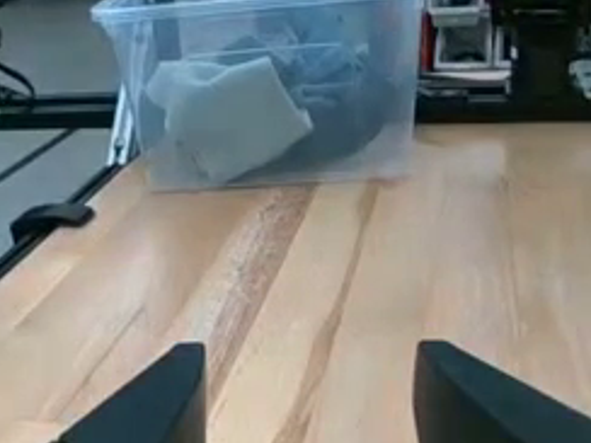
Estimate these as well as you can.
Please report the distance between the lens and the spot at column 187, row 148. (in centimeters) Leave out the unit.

61.1

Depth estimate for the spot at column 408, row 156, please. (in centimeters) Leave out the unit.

61.5

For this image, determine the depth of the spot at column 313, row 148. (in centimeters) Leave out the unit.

61.3

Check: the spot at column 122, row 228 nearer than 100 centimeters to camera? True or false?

True.

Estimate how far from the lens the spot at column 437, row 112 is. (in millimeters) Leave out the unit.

747

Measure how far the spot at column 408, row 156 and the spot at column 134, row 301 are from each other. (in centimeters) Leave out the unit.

26.0

